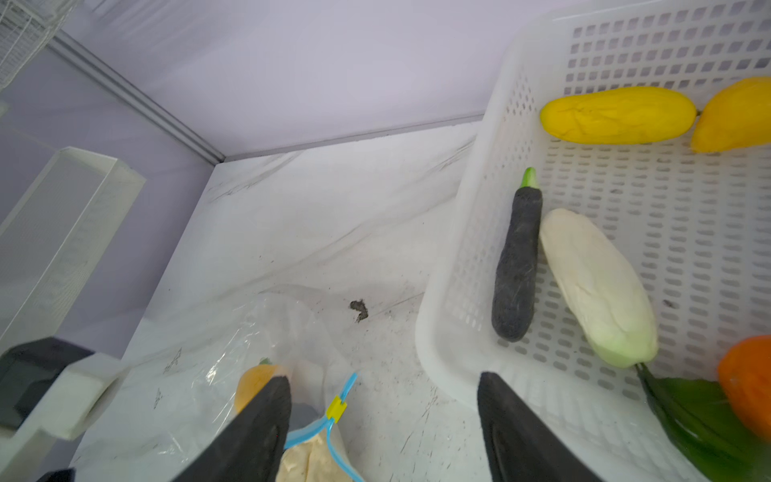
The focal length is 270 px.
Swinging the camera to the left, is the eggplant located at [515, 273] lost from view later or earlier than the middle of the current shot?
earlier
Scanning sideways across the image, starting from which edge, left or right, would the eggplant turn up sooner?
right
